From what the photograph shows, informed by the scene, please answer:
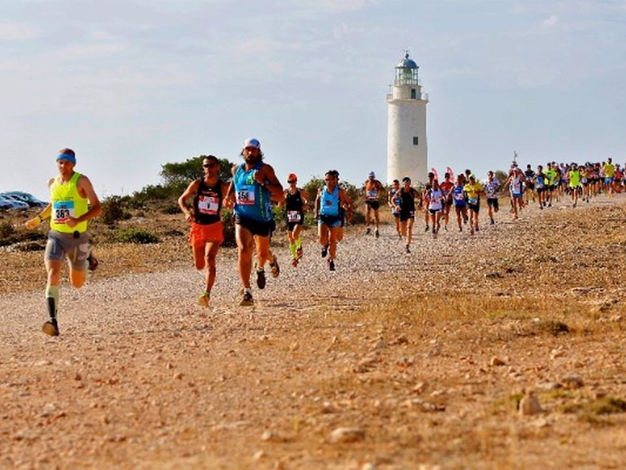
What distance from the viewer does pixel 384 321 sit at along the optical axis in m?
13.2

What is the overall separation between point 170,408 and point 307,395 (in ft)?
3.02

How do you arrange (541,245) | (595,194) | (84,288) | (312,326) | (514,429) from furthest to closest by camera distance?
1. (595,194)
2. (541,245)
3. (84,288)
4. (312,326)
5. (514,429)

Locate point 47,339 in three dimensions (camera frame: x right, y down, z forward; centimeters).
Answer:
(-258, 101, 1282)

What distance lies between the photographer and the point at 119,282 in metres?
22.0

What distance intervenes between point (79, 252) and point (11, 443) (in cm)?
600

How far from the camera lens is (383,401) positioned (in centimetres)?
822

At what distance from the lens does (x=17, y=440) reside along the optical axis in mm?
7603

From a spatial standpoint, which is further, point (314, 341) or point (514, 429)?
point (314, 341)

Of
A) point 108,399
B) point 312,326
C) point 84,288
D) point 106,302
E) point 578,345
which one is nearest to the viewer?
point 108,399

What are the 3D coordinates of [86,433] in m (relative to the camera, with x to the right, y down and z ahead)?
(-1.32, 1.16, 7.70)

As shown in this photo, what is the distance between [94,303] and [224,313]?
3073 millimetres

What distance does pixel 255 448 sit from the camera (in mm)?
7032

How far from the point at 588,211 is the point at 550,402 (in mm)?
36129

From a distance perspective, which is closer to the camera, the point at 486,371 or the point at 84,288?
the point at 486,371

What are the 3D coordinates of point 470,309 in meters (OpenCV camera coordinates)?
(1.70, 0.80, 14.17)

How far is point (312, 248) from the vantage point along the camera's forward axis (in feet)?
99.8

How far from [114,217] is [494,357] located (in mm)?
41500

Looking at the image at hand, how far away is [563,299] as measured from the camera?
15.7 m

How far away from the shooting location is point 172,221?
166 ft

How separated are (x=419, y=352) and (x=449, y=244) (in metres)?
18.6

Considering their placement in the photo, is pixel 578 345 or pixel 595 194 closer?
pixel 578 345

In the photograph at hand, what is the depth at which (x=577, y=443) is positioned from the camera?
6814mm
